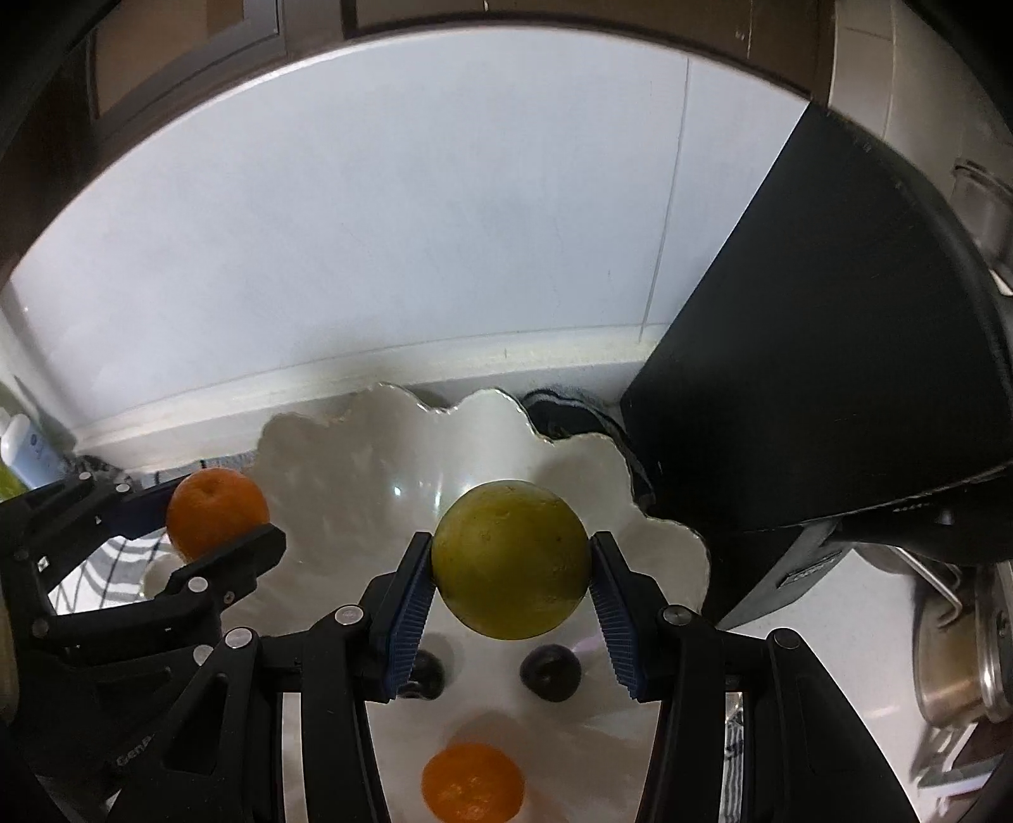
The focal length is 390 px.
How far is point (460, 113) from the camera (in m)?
0.13
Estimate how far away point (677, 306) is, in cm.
24.5
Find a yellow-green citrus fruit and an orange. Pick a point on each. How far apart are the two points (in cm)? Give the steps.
Yellow-green citrus fruit: at (511, 555), depth ≈ 9.6 cm
Orange: at (216, 504), depth ≈ 11.5 cm
Difference across the image ≈ 11.2 cm
Depth difference = 11.5 − 9.6 = 1.9 cm
Distance = √(difference across the image² + depth difference²) = √(11.2² + 1.9²) = 11.4 cm
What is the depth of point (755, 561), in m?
0.13
